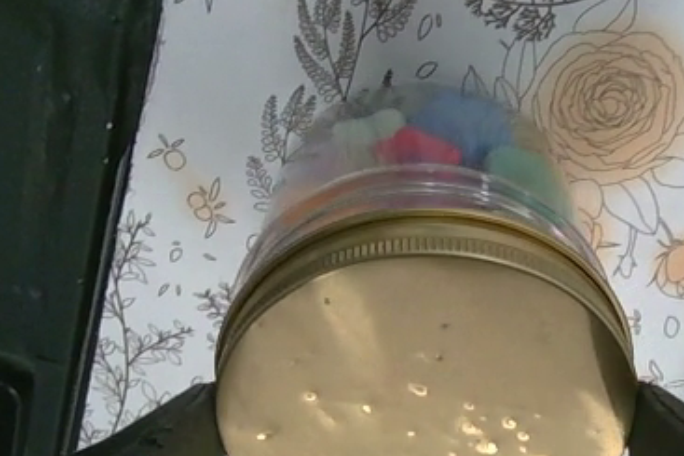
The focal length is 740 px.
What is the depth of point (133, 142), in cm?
19.1
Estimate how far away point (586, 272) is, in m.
0.132
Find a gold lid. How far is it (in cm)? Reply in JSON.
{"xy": [425, 371], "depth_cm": 13.2}
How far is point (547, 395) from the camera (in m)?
0.136
